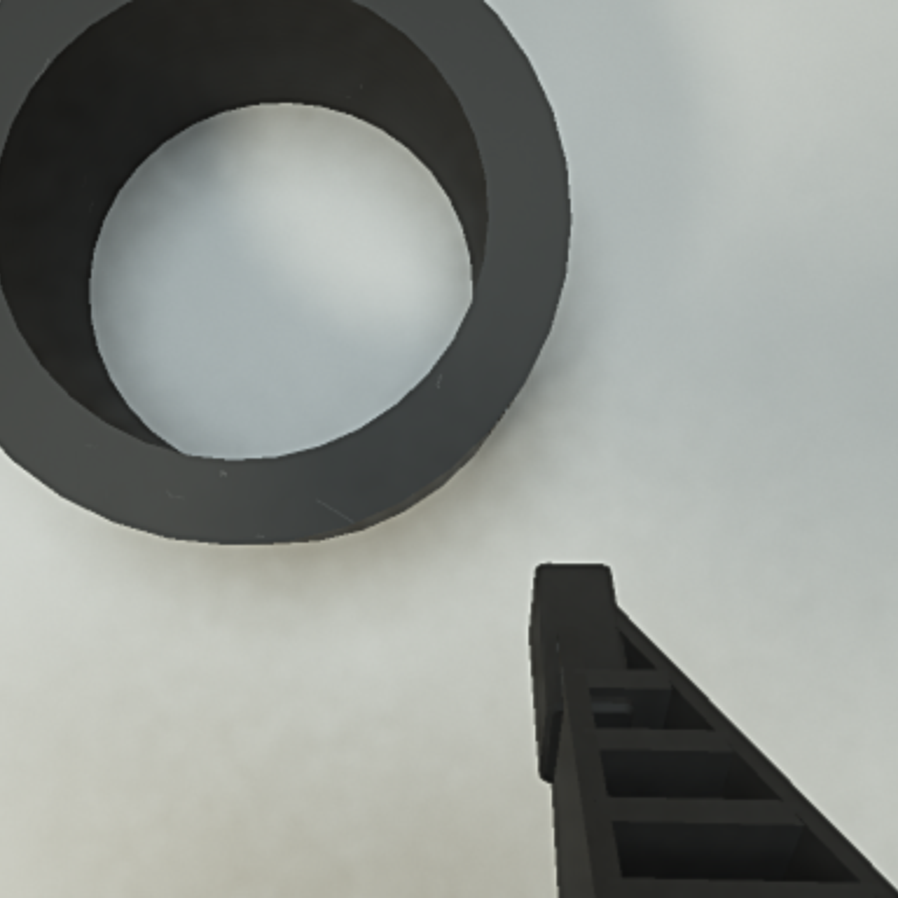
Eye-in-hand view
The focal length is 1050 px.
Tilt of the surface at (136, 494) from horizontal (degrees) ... 0
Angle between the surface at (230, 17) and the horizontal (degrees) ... 90
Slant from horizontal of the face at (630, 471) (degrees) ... 0
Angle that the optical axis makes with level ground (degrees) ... 85
